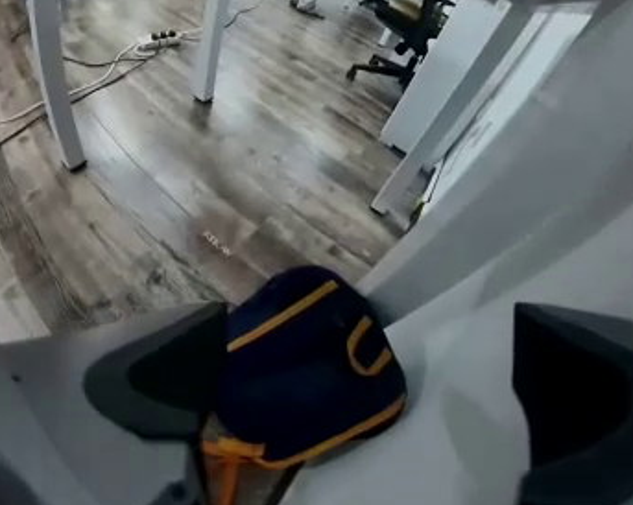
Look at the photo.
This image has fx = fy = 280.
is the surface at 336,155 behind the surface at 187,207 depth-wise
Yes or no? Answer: Yes.
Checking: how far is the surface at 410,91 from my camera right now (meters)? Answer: About 0.870 meters.
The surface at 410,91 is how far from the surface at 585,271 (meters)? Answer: About 0.969 meters.
